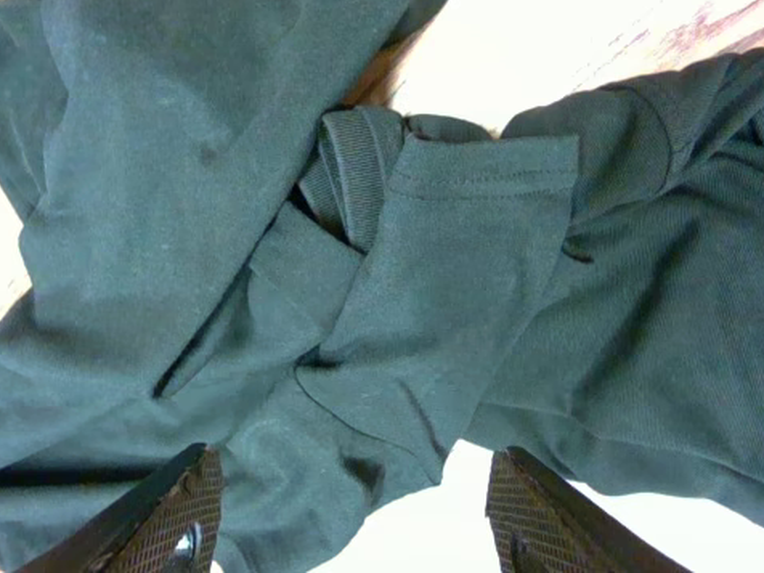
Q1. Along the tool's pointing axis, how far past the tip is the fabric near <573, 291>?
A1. 12.9 centimeters

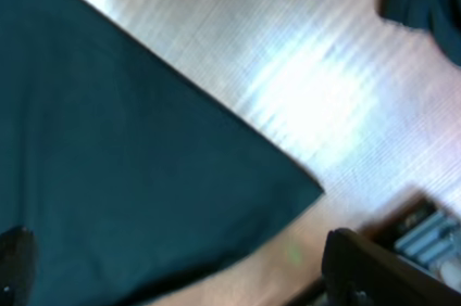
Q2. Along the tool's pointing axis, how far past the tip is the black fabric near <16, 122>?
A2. 15.2 centimeters

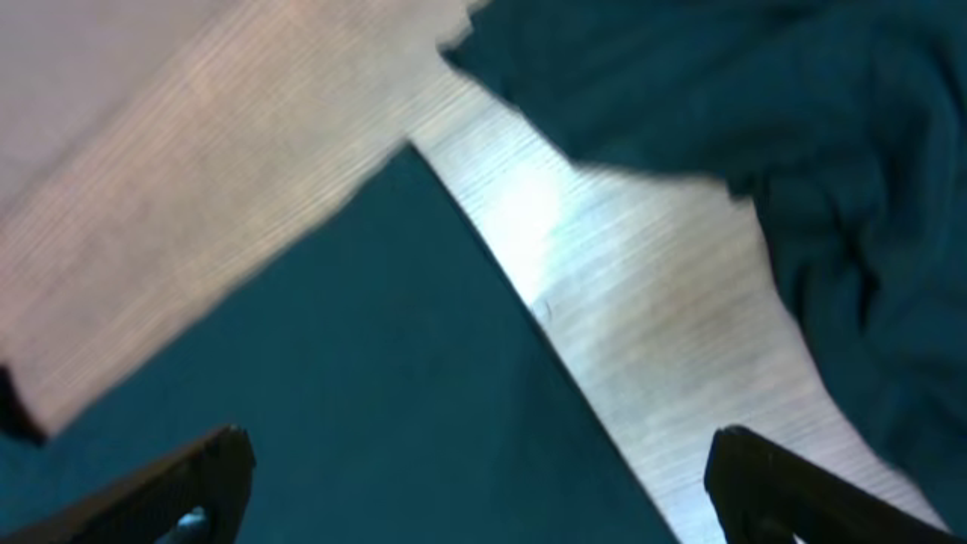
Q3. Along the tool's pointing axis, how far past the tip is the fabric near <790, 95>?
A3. 18.6 centimeters

